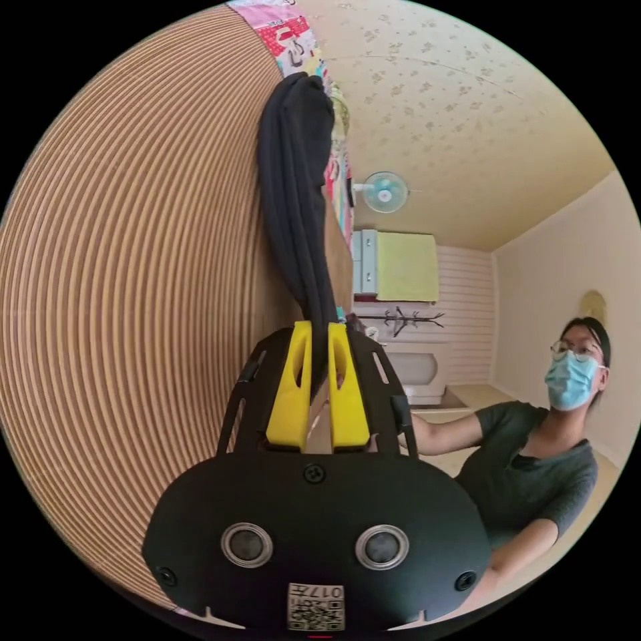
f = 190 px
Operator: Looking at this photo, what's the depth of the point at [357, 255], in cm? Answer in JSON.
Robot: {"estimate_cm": 230}
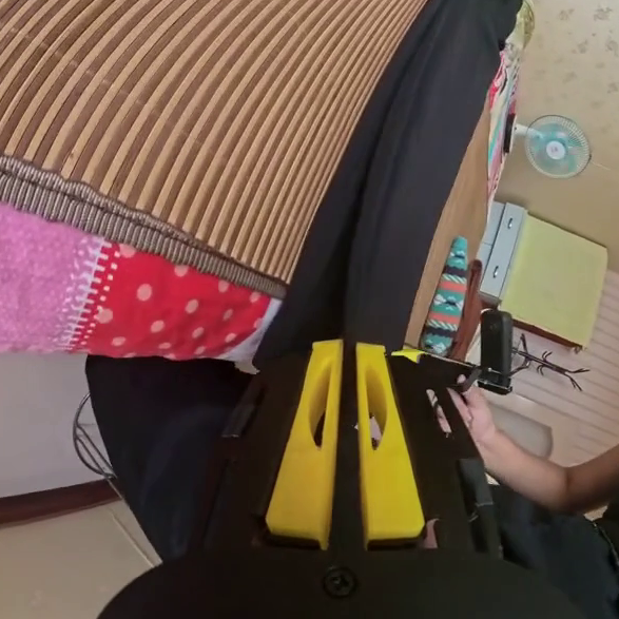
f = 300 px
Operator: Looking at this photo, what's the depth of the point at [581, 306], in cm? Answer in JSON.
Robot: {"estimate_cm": 178}
